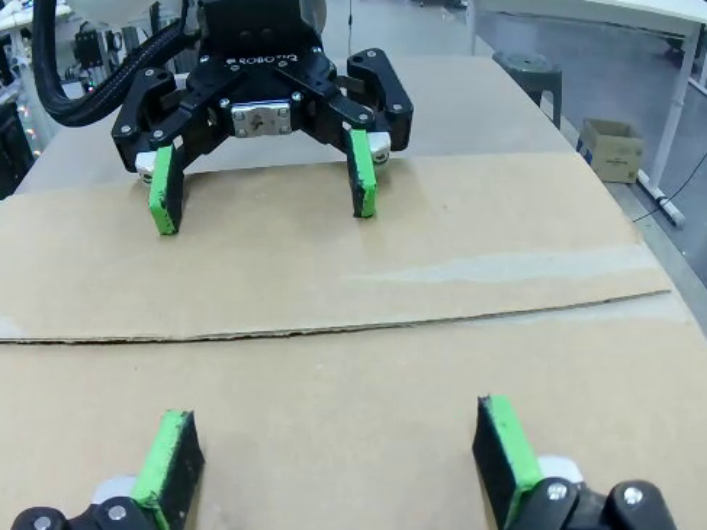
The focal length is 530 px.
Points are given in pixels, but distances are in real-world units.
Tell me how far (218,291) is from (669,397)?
0.189m

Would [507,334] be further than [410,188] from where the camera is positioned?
No

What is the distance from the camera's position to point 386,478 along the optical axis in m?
0.142

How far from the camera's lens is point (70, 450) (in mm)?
134

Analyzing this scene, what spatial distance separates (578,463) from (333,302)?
0.370 ft

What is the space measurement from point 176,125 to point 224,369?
144 mm

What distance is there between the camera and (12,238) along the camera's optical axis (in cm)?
21.3

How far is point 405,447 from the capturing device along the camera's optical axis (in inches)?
5.98

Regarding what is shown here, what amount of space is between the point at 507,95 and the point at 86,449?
2.016 feet

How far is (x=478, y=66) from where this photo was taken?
2.285 ft

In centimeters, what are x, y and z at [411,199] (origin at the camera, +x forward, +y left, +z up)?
(26.6, -3.0, 3.3)

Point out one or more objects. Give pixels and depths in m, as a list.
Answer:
- box [286,372]: 0.162 m

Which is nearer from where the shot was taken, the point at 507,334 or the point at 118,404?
the point at 118,404

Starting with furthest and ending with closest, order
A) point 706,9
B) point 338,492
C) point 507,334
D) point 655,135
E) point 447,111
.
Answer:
point 655,135 > point 706,9 > point 447,111 > point 507,334 > point 338,492

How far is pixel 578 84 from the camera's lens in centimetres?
272.4

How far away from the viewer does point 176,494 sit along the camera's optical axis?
0.360 feet

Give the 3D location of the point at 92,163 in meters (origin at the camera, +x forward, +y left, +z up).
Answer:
(0.508, 0.280, 0.111)

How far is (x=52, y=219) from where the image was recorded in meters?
0.238
